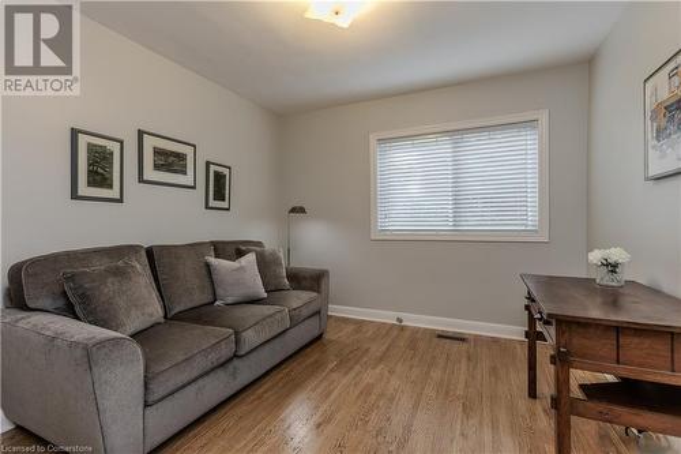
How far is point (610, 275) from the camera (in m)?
1.69
